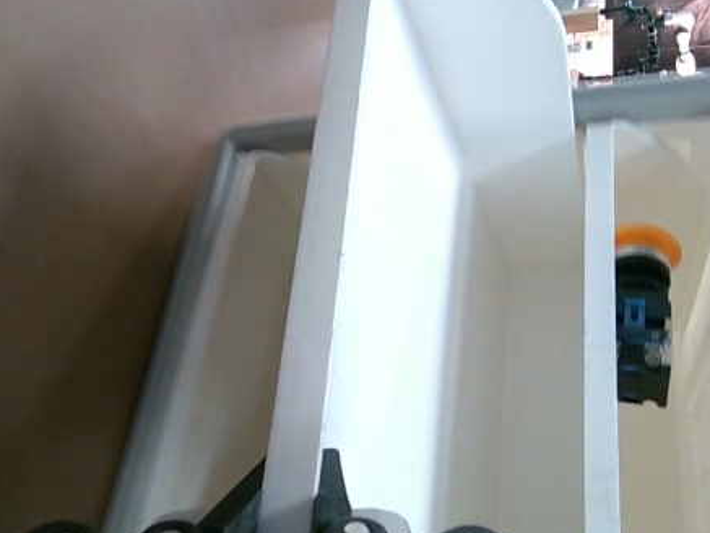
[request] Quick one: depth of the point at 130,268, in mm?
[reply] Looks like 315 mm.
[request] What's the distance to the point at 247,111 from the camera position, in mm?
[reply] 414 mm or so.
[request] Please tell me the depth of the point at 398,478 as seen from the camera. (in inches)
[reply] Close to 10 in.
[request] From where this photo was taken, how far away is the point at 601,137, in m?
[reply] Close to 0.30 m.
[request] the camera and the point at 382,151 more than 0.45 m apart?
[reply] No.
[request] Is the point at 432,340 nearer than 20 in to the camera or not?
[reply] Yes.
